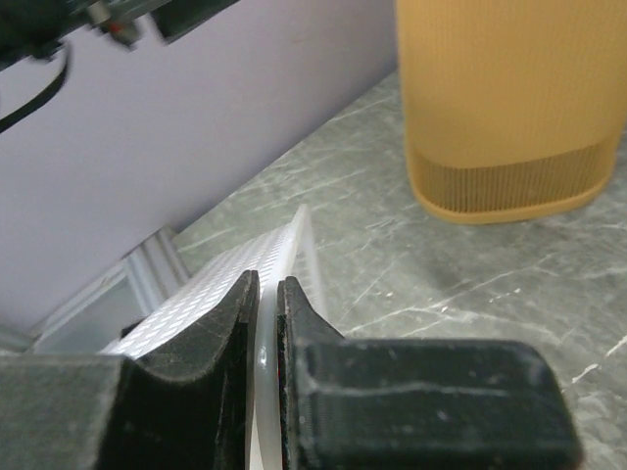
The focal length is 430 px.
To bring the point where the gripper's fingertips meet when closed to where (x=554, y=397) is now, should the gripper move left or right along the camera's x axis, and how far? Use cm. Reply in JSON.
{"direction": "right", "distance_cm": 3.3}

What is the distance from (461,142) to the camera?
44.8 cm

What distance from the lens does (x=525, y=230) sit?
0.533 m

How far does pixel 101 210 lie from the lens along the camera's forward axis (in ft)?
2.059

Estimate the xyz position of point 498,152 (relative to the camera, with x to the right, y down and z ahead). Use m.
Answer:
(0.191, -0.086, 0.451)

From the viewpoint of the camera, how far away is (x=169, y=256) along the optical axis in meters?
0.679

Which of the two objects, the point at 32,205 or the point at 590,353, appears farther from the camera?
the point at 32,205

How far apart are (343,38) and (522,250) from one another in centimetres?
41.3

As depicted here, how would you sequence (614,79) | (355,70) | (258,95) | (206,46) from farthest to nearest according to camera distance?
(355,70)
(258,95)
(206,46)
(614,79)

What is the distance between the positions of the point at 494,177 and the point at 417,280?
0.495ft

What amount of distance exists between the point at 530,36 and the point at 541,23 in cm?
1.1

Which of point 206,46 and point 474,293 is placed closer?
point 474,293

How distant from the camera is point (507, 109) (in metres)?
0.405

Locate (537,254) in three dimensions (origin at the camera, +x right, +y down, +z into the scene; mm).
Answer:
(263, 22, 515)

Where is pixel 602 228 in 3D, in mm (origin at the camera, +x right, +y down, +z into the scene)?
(333, -8, 507)

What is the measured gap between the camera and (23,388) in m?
0.031

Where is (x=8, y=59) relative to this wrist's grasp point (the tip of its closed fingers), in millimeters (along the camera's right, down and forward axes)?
(-160, -119, 82)

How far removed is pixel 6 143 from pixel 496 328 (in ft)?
2.034

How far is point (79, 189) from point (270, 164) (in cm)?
29.9

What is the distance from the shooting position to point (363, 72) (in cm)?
73.6

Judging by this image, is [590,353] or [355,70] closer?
[590,353]

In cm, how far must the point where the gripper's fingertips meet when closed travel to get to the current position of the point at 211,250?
53.7

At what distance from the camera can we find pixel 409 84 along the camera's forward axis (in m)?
0.445

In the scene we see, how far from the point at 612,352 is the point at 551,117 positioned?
0.801ft

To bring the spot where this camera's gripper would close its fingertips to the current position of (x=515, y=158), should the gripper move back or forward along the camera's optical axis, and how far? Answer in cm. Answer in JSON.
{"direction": "forward", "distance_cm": 30.8}

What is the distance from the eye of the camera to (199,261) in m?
0.662

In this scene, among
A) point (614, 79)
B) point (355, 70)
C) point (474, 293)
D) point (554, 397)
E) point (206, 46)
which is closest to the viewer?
point (554, 397)
